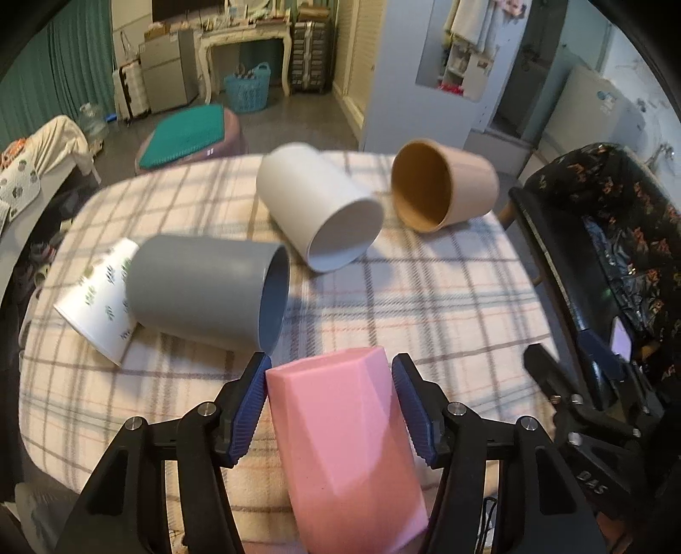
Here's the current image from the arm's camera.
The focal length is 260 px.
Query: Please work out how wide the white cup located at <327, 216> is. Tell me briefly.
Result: Measured across, the white cup located at <327, 216> comes to 6.2 centimetres.
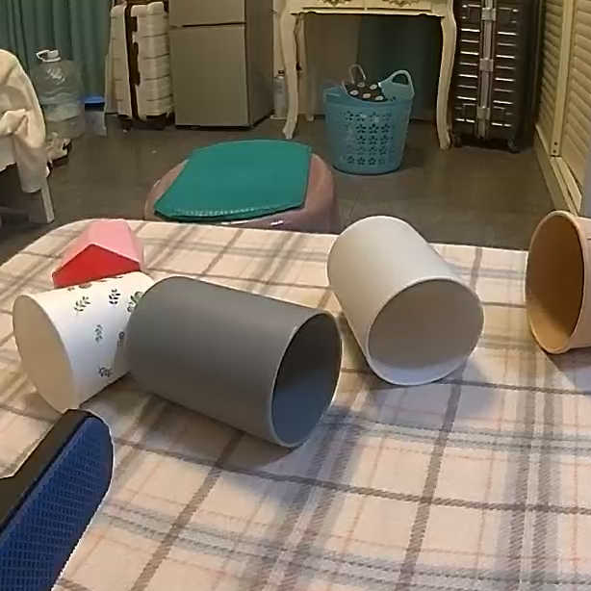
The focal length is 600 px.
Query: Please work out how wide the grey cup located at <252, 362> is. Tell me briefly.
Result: Measured across, the grey cup located at <252, 362> comes to 6.6 centimetres.
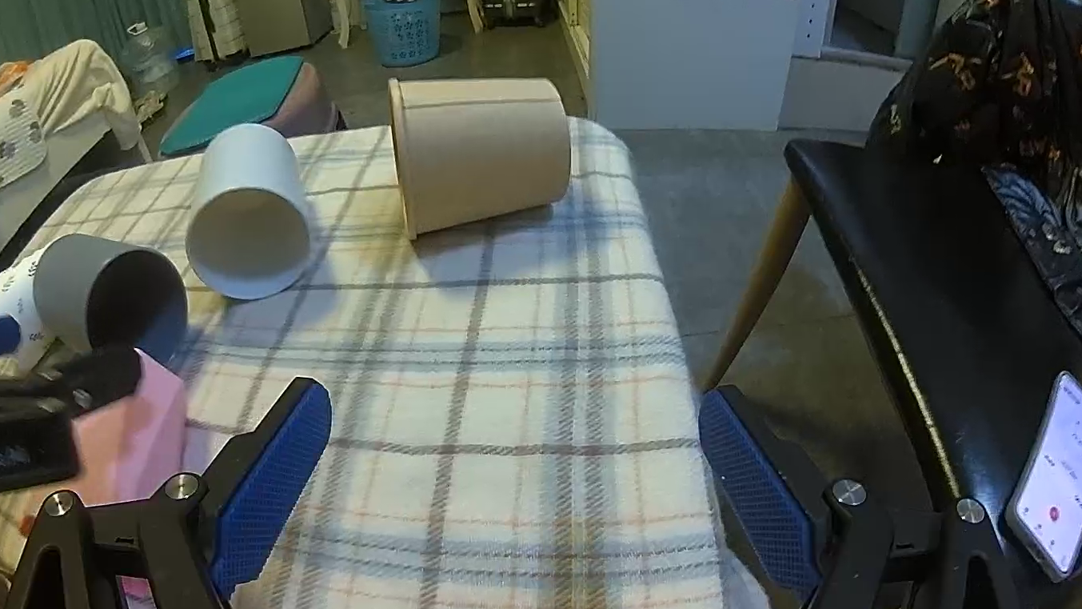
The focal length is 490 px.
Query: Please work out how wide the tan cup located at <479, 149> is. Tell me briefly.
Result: Measured across, the tan cup located at <479, 149> comes to 8.7 centimetres.
